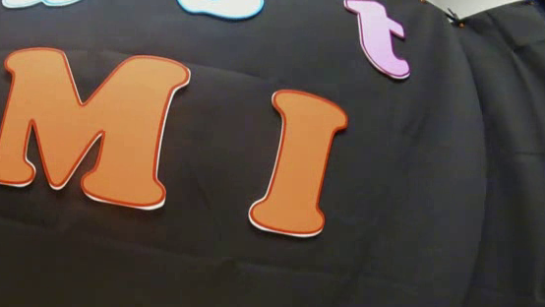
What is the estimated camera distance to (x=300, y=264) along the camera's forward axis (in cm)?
57.6

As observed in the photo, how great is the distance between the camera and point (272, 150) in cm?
57.6

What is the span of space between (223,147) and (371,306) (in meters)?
0.517

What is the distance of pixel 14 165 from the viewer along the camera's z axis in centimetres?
41.0

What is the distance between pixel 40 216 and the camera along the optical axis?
0.419 meters

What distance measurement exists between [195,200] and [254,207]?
0.107m

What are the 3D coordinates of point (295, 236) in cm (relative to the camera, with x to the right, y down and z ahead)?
(4.8, 17.2, 57.5)

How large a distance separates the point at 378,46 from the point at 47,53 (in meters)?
0.719

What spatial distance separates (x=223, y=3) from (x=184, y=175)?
426 millimetres

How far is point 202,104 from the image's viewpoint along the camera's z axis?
0.542 m

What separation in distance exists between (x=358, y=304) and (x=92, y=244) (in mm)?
581

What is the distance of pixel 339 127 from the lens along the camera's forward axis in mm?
629

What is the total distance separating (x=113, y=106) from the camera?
48.7cm

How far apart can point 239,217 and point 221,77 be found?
29.1 centimetres

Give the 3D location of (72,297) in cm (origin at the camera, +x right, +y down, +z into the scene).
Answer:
(-35.4, 29.3, 42.3)

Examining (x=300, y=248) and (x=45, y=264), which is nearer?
(x=45, y=264)

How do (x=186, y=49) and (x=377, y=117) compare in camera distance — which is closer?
(x=186, y=49)

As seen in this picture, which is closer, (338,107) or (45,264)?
(45,264)

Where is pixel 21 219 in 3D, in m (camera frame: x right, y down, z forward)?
(-0.432, 0.114, 0.404)

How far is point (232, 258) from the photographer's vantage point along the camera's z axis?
531mm

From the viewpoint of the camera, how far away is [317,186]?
0.598 m
